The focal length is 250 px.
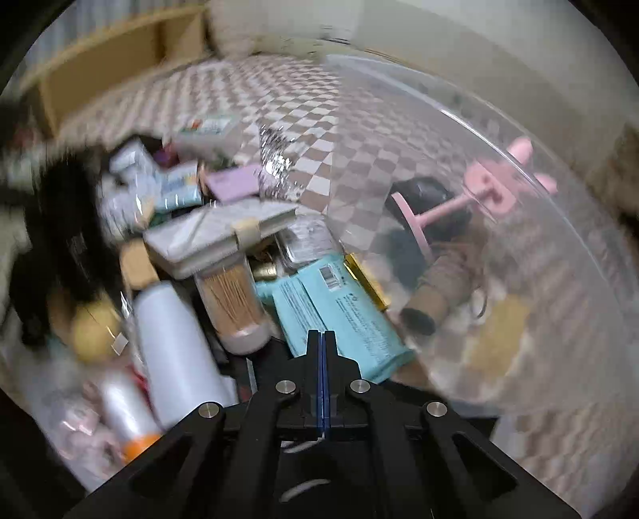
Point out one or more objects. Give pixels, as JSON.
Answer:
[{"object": "wooden shelf", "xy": [107, 63]}]

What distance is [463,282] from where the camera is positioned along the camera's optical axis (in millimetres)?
235

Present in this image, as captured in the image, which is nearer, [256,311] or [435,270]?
[256,311]

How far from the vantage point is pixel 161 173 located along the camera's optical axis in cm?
32.4

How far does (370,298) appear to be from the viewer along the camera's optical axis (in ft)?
0.87

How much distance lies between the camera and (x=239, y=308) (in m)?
0.20

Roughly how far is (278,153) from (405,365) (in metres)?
0.35

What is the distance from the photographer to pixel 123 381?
136 millimetres

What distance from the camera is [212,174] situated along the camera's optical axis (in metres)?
0.31

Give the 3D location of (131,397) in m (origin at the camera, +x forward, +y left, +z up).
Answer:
(0.132, 0.149, -0.097)

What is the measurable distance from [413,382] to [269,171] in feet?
1.12

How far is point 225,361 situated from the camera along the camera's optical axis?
20.8 centimetres

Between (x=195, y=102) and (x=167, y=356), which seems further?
(x=195, y=102)

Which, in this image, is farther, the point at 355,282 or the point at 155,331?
the point at 355,282

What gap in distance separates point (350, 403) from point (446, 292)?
195mm

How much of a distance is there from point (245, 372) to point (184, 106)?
0.66 metres

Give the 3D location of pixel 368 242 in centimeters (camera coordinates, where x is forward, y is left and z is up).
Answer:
(30.4, -5.9, 4.1)

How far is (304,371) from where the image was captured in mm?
89
